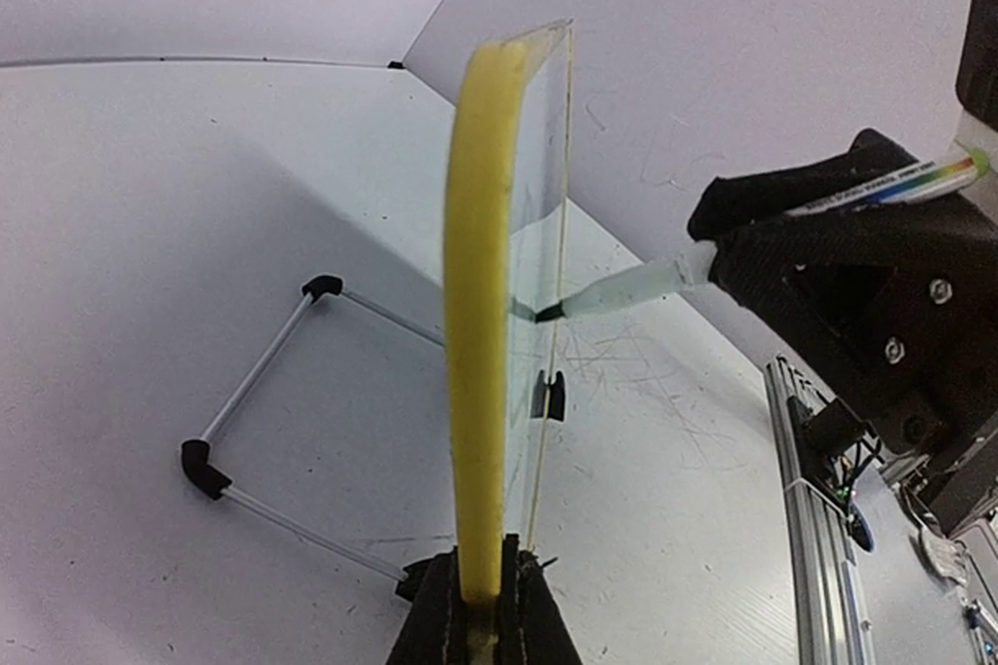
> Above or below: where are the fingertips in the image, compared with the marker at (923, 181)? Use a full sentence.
In the image, the fingertips are below the marker at (923, 181).
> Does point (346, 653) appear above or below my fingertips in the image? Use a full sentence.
Point (346, 653) appears below the fingertips in the image.
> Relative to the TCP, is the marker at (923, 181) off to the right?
yes
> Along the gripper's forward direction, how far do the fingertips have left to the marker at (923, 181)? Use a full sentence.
In the pointing direction, the distance still to close between the jaws and the marker at (923, 181) is 6.0 cm.
